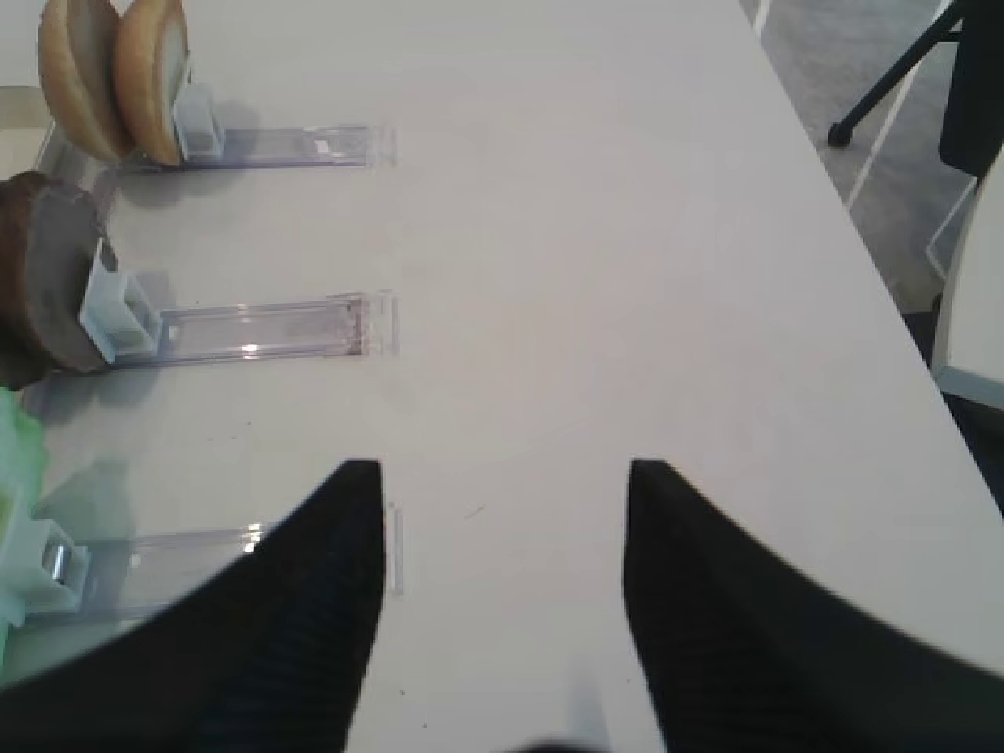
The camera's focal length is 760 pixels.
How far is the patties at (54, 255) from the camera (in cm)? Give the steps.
Actual span: about 7.2 cm
Edge pixels: (54, 179), (54, 371)
Span in the image = 371 - 179 = 192 px
Distance from the camera = focal length * actual span / span in the image = 760 * 7.2 / 192 = 28.5 cm
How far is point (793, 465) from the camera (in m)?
0.331
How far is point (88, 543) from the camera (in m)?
0.290
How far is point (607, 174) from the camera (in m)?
0.443
